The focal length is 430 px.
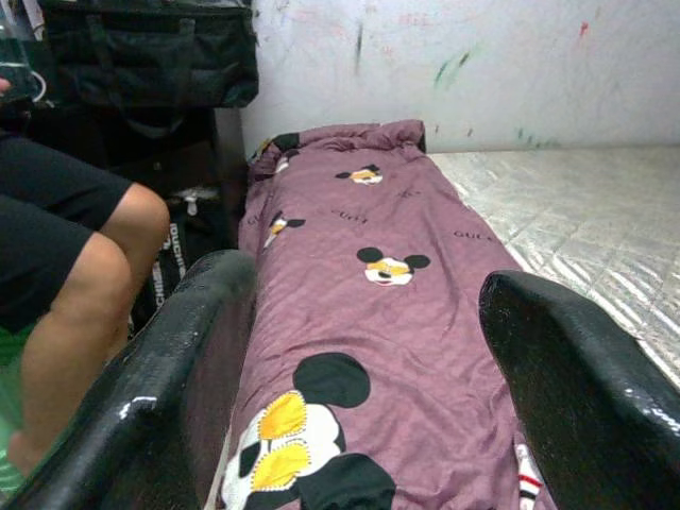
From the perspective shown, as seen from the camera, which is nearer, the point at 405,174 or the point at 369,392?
the point at 369,392

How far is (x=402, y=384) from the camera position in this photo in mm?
548

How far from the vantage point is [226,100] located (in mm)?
1023

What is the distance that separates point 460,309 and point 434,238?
0.24m

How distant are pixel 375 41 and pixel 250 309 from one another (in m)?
1.42

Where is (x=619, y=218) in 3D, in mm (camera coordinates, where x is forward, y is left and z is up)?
(1021, -656, 82)

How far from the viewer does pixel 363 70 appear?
4.510 feet

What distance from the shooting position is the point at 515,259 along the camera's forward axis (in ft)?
2.82

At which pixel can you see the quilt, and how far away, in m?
(372, 318), 0.665 m

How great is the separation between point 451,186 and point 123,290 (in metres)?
0.81

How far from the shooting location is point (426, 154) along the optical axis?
147.6 cm

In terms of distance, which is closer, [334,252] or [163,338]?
[163,338]

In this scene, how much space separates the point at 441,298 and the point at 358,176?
0.57 metres

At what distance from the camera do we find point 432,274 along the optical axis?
76.7cm

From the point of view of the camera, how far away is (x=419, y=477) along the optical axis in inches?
16.89

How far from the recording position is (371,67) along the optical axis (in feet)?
4.51

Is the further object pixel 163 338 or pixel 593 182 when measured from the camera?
pixel 593 182

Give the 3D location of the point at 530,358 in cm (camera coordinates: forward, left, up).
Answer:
(8.1, -3.5, -2.0)
